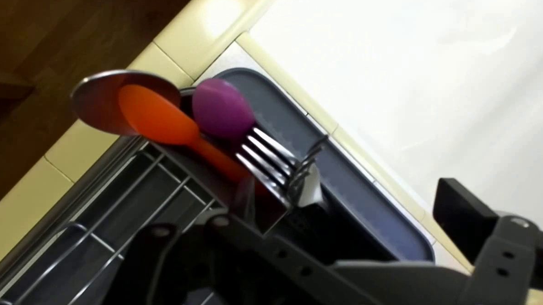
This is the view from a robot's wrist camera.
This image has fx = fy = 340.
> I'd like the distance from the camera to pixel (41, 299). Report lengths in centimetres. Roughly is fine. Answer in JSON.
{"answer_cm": 31}
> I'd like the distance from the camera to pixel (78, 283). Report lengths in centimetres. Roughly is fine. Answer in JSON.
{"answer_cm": 31}
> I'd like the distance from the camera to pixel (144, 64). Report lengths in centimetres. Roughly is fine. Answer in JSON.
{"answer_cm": 33}
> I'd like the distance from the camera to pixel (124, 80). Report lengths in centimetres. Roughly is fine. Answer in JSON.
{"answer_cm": 16}
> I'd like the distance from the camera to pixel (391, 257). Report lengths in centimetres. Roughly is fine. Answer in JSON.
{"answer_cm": 23}
